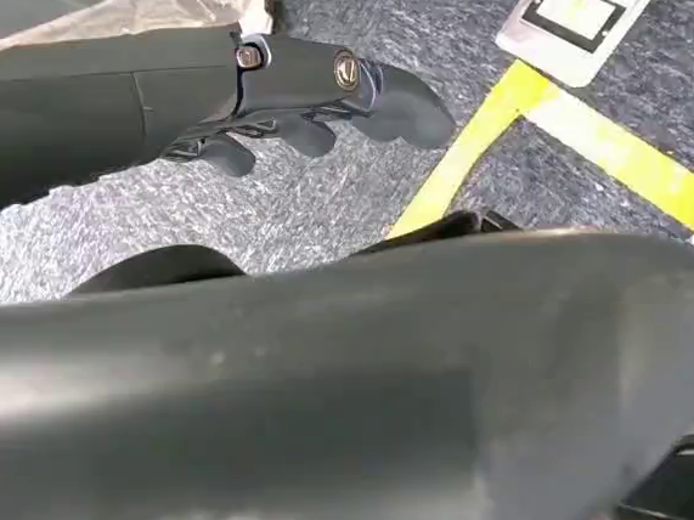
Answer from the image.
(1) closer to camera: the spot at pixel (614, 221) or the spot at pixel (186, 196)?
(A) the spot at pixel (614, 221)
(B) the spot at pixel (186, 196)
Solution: A
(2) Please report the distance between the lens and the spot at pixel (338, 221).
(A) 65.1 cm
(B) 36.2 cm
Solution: A
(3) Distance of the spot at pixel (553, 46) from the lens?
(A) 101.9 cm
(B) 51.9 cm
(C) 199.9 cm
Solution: B
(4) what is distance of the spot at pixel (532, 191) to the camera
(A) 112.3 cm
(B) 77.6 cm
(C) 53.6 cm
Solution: C
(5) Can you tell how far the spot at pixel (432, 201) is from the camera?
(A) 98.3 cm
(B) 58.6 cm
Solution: B
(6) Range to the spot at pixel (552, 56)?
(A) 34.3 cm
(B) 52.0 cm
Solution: B
